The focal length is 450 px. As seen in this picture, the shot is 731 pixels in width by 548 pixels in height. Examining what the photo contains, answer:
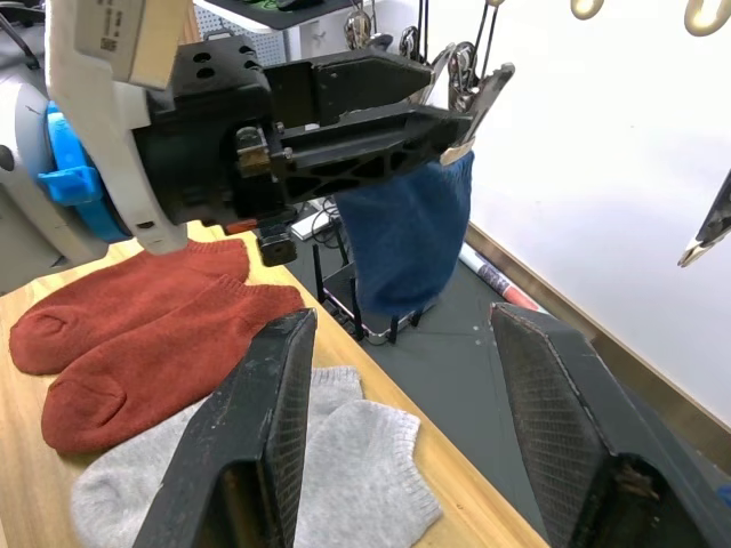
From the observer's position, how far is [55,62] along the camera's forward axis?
9.4 cm

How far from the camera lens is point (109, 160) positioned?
0.379 ft

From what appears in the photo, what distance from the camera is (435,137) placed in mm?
148

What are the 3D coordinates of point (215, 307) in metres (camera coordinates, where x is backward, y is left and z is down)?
(-0.351, 0.120, 0.027)

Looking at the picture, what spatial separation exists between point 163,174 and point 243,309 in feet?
0.745

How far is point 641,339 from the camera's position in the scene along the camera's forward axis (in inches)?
36.90

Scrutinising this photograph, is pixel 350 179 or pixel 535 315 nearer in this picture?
pixel 535 315

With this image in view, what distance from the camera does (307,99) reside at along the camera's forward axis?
0.174m

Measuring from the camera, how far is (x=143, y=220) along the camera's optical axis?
5.12 inches

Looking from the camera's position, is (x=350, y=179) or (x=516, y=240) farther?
(x=516, y=240)

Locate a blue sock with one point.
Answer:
(406, 223)

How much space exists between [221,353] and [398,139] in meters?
0.238

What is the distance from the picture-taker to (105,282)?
14.29 inches

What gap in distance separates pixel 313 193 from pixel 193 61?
2.11 inches

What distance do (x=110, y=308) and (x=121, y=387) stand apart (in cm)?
7.5

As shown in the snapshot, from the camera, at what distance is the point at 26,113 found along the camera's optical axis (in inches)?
4.73

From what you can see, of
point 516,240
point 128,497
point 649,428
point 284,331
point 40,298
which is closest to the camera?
point 649,428

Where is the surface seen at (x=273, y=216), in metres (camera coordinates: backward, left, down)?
(-0.149, 0.031, -0.019)
